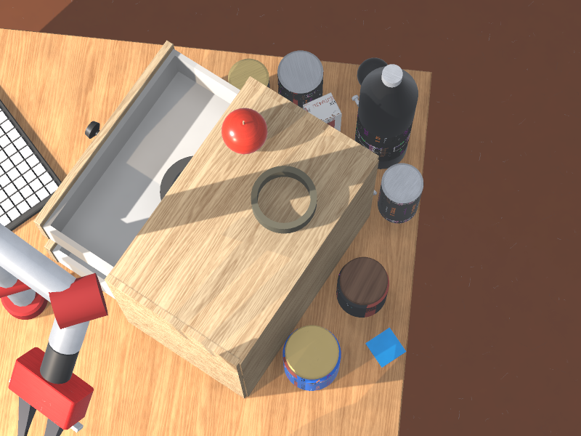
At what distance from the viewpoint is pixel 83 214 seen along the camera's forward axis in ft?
6.928

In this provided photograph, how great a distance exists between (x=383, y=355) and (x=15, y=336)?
589mm

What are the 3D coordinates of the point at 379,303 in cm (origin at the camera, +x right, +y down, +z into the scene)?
(13.9, 13.3, 220.1)

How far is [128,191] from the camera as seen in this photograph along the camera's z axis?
83.51 inches

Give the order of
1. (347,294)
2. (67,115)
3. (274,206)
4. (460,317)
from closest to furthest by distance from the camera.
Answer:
(274,206)
(347,294)
(67,115)
(460,317)

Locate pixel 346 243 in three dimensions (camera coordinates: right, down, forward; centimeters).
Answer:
(8.8, 4.0, 223.9)

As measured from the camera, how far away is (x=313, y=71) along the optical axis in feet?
7.440

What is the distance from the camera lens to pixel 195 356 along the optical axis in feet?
6.996

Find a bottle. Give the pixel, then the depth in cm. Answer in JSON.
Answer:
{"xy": [386, 113], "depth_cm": 210.4}

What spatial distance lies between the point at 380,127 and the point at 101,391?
60.7 cm

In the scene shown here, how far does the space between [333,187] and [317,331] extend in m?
0.255

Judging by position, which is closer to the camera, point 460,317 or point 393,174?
point 393,174

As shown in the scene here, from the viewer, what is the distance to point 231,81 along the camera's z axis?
2.251 m

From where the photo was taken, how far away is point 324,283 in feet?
7.477

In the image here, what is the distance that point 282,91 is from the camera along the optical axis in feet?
7.527

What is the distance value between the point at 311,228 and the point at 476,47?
4.814 feet

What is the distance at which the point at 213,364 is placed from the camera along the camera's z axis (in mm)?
2085

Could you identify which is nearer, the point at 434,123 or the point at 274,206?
the point at 274,206

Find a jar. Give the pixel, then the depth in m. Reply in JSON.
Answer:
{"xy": [311, 357], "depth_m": 2.146}
